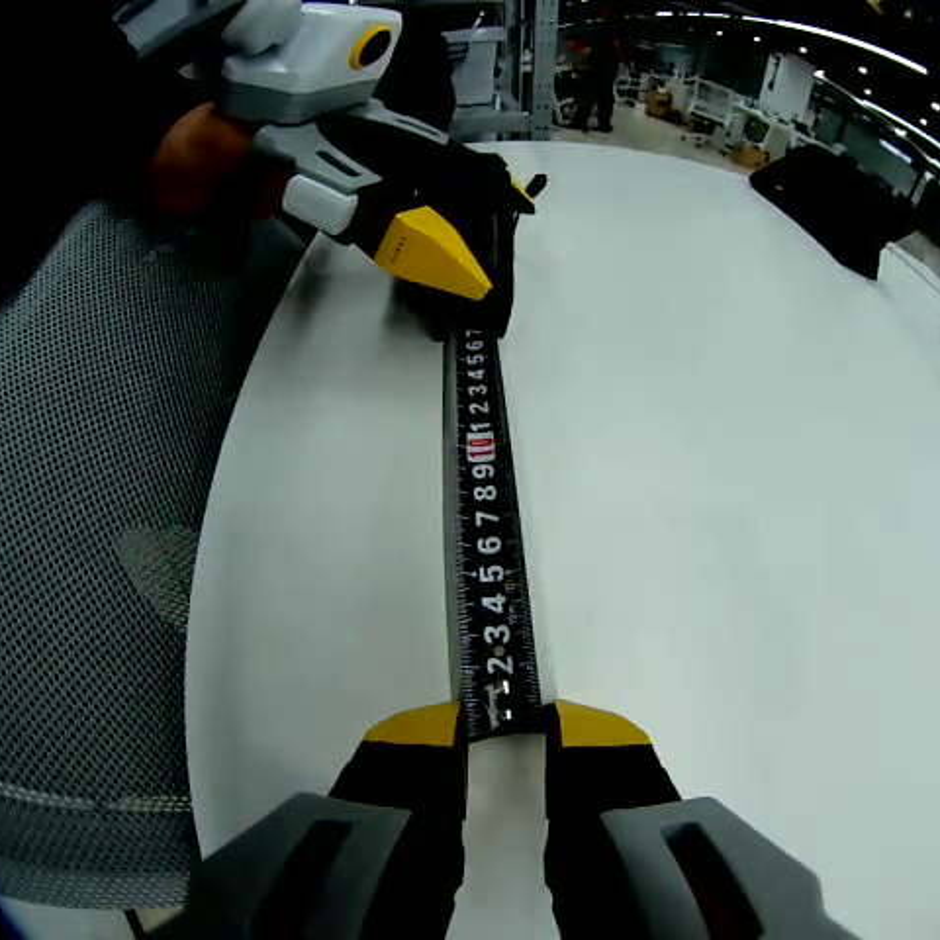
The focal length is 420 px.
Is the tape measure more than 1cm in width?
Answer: yes
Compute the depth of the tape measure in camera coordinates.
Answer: 11cm
